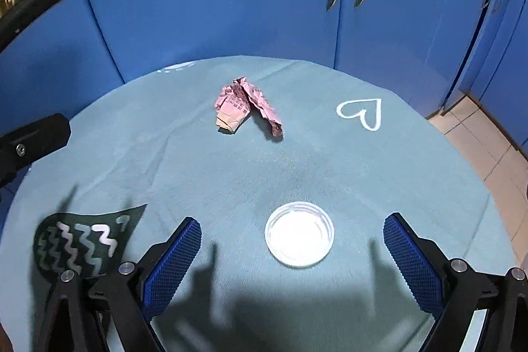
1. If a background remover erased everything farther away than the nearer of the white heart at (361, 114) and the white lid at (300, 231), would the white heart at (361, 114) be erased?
yes
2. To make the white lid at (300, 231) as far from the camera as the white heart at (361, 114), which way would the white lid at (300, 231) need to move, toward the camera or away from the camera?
away from the camera
